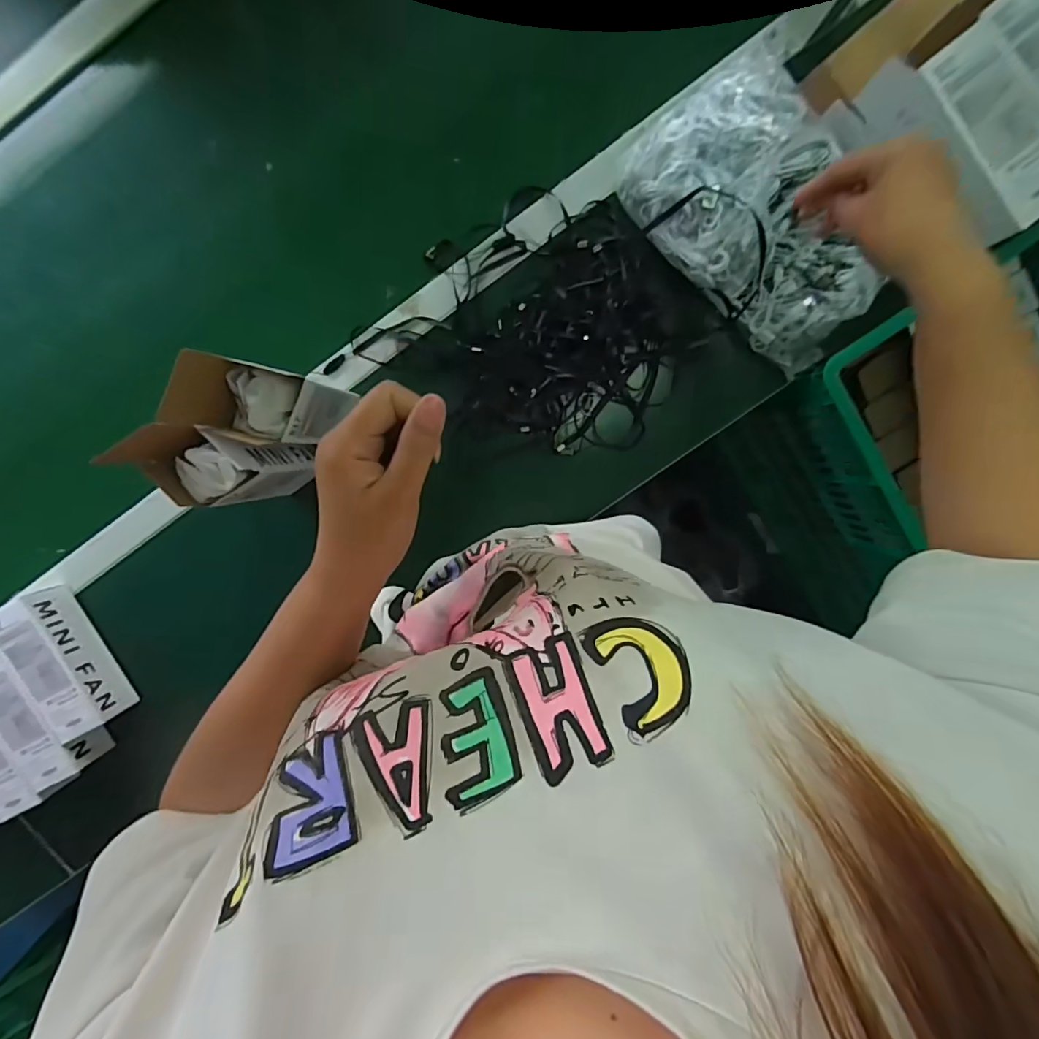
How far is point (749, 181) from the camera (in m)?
0.486
